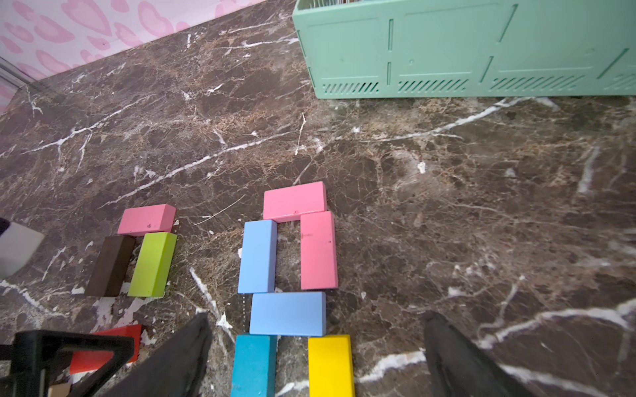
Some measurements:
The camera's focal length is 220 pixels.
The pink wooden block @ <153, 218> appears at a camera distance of 10in.
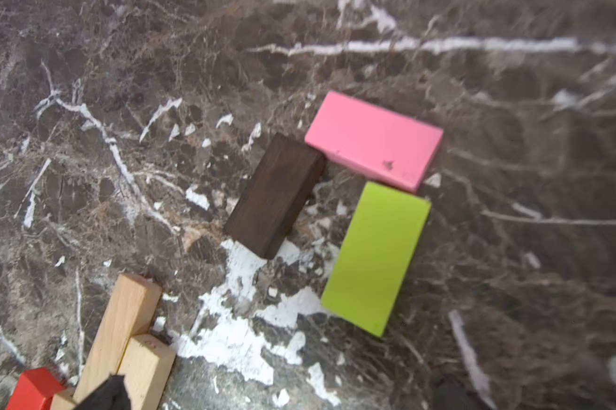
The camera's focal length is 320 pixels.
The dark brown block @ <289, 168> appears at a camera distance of 7in.
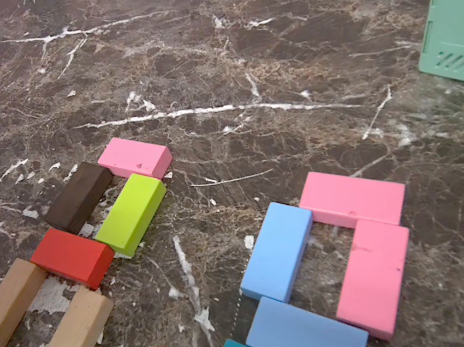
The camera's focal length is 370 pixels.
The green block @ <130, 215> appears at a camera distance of 11in.
